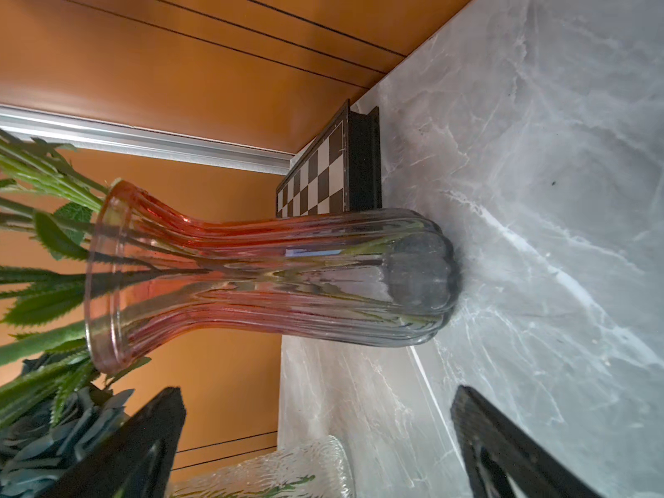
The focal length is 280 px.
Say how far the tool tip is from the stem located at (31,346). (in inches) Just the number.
5.0
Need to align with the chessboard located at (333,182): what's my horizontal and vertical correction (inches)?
0.6 right / 0.1 up
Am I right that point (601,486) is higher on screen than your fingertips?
No.
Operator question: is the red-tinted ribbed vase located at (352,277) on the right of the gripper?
Yes.
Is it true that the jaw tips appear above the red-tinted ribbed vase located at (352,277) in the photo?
No.
